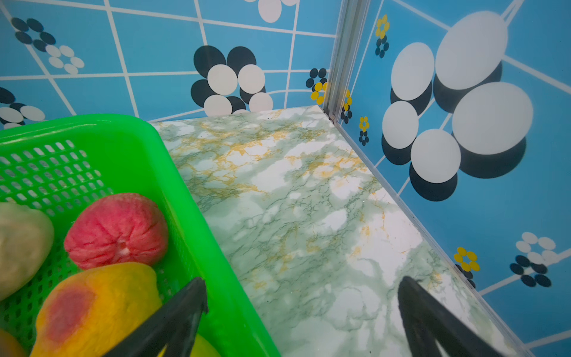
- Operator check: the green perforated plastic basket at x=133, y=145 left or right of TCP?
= left
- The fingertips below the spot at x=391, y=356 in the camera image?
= no
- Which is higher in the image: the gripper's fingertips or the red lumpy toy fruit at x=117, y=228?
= the red lumpy toy fruit at x=117, y=228
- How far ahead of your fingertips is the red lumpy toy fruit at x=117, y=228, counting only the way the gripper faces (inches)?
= 2.7
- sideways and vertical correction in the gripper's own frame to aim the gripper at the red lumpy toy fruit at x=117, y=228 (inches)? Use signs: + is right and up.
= [-6.1, -1.1]
